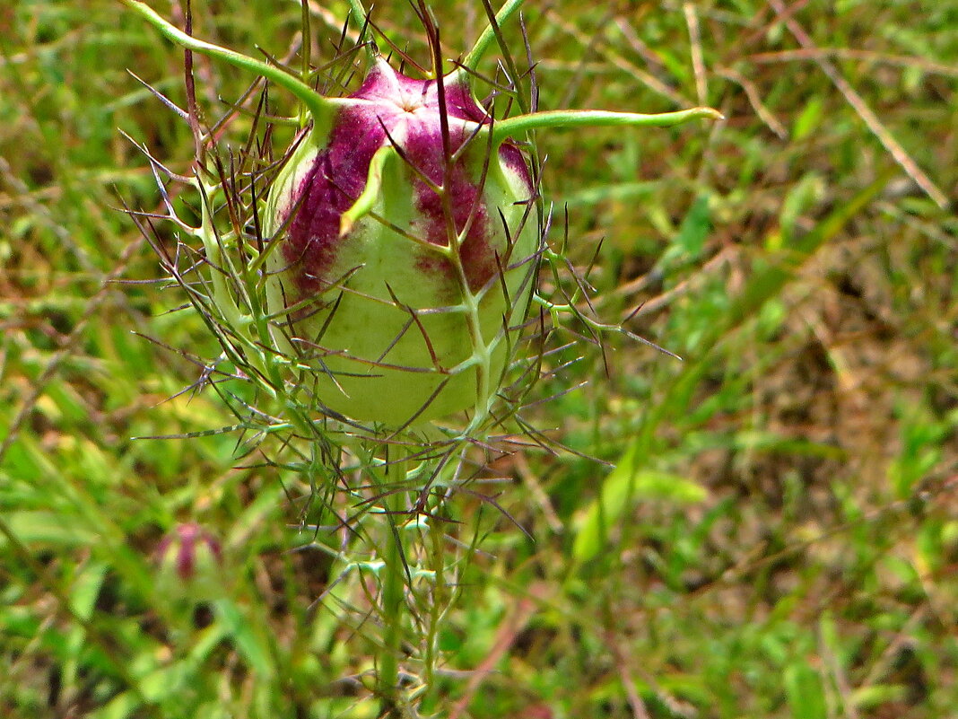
| 3D dist point (x=455, y=280) to the nigella seed pod at pixel (x=403, y=251) (mm) | 5 |
| sensor-to-nigella seed pod at pixel (x=403, y=251) distance (mm) | 113 |
| Euclidean point (x=402, y=260)–point (x=444, y=189) (mm) | 7 |
| depth reading for point (x=402, y=260) (mm) | 113 |
